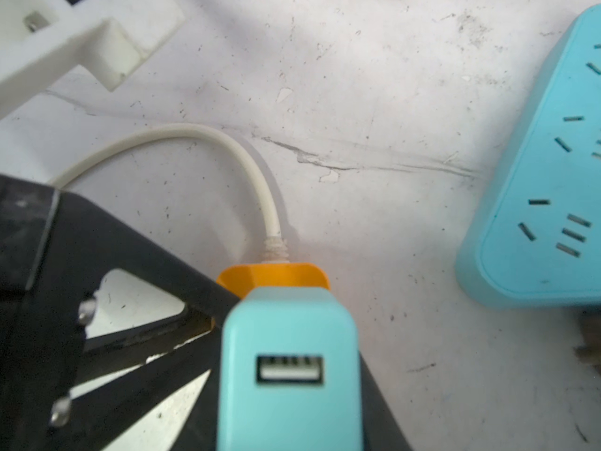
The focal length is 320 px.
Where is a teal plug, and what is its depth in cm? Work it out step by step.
Position in the image: (289, 424)
Edge pixels: (220, 378), (359, 378)
Size in pixels = 359 − 220 = 139 px
Actual size ≈ 2.5 cm
Distance from the camera = focal length × actual size / size in pixels = 320 × 2.5 / 139 = 5.8 cm
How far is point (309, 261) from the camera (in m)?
0.161
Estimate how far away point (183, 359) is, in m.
0.104
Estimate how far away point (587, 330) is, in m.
0.140
